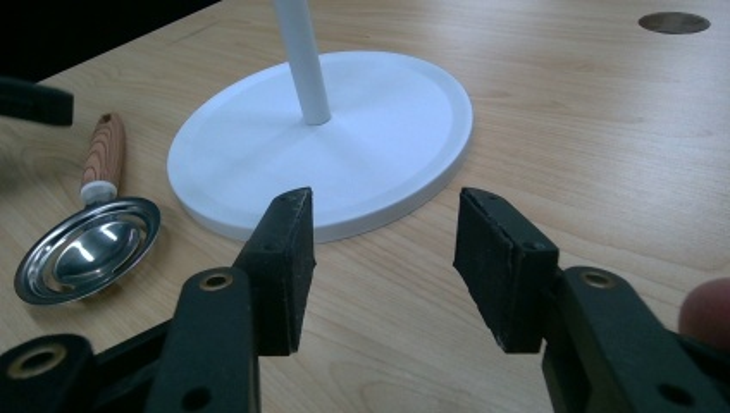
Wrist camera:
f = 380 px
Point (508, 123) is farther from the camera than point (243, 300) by 18.2 centimetres.
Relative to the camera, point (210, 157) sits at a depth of 24.7 centimetres.
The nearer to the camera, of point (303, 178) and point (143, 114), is point (303, 178).
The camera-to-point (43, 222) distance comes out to 23.7 centimetres.
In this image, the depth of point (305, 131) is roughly 25.2 centimetres.
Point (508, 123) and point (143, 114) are 29.9 centimetres apart.
